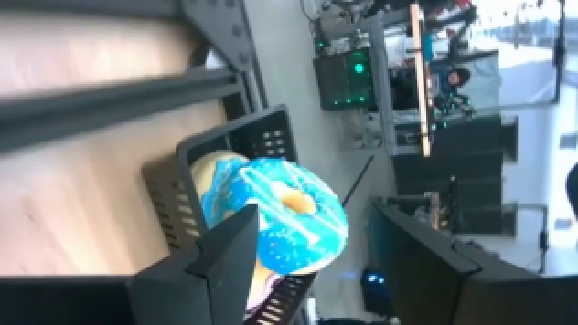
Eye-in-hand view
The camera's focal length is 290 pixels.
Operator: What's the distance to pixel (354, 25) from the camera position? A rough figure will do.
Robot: 2.5 m
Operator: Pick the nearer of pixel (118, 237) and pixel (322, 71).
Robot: pixel (118, 237)
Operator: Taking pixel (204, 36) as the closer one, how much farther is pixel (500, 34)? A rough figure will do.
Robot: 2.6 m
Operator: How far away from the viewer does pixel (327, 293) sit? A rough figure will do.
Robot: 2.7 m
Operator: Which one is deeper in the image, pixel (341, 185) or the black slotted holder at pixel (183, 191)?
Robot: pixel (341, 185)
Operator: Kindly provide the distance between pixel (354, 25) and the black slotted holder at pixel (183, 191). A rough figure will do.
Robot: 2.7 m
